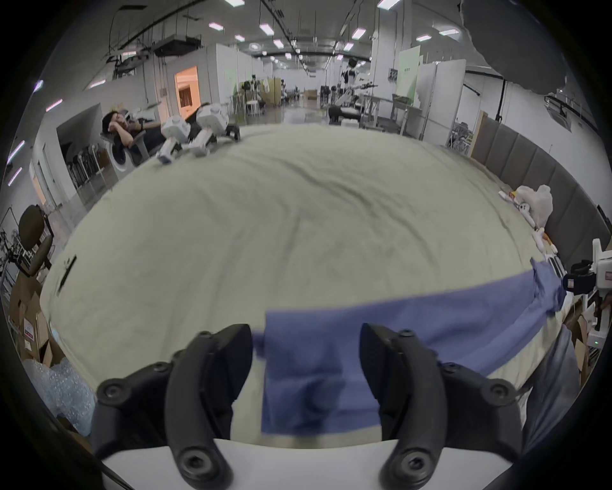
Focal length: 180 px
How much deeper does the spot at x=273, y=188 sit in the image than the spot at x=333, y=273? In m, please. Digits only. 0.142
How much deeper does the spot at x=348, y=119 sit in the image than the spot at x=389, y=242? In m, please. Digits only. 2.645
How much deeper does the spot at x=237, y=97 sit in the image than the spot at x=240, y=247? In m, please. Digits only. 4.075
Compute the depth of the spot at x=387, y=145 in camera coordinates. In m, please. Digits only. 0.679
